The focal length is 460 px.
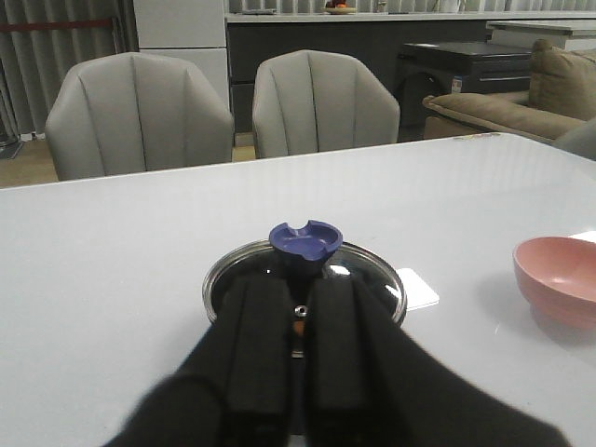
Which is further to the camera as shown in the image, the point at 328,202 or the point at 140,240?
the point at 328,202

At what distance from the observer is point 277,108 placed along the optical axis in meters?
1.362

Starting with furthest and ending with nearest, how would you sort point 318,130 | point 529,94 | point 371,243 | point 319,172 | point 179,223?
point 529,94
point 318,130
point 319,172
point 179,223
point 371,243

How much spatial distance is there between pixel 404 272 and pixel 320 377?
1.663ft

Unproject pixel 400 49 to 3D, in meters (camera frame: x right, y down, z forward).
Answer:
(0.528, -0.791, 2.375)

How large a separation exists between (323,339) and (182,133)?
51.06 inches

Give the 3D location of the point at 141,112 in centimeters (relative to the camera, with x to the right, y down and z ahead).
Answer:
(-44.9, -25.8, 130.6)

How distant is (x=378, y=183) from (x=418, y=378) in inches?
30.62

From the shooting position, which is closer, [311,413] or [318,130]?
[311,413]

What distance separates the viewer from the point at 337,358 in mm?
87

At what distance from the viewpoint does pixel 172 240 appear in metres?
0.645

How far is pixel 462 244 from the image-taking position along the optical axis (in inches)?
24.97

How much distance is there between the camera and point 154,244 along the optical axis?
24.96 inches

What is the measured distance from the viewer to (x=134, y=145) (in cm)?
130.9

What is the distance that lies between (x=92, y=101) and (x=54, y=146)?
166 mm

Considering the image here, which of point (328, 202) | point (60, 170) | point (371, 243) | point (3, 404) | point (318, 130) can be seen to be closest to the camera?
point (3, 404)

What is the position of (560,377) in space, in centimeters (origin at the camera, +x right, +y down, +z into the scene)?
(23.5, 15.7, 41.5)

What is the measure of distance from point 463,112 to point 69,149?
4.545 ft

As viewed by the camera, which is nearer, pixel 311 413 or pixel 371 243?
pixel 311 413

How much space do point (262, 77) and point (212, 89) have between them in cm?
15.2

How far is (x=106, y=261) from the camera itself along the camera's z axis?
0.596 metres

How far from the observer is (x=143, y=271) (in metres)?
0.573

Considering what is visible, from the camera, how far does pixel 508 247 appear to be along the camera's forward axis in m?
0.629
